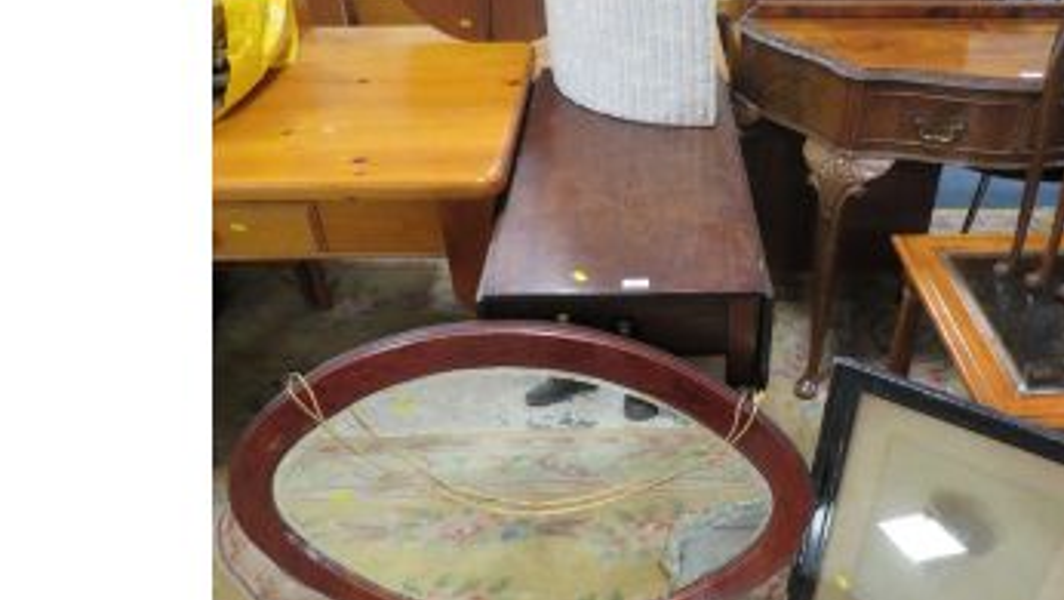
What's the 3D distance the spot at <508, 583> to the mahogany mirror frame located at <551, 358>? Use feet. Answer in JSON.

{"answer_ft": 2.2}

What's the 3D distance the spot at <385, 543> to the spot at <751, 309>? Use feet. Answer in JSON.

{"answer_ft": 3.0}

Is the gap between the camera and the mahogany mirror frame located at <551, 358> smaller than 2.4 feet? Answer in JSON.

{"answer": false}

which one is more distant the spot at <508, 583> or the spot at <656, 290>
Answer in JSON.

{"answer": "spot at <508, 583>"}

